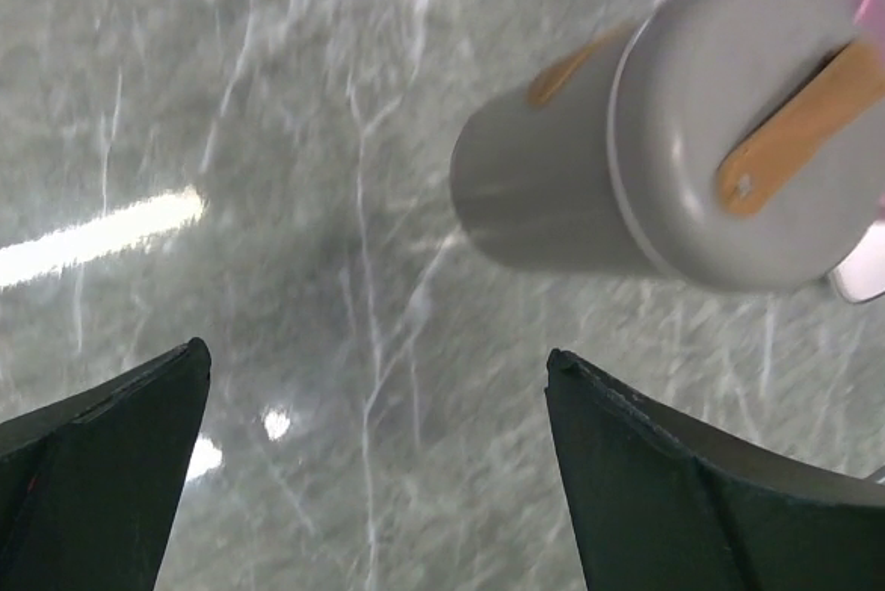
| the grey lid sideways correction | Right 107 millimeters. |
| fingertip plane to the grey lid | 91 millimeters. |
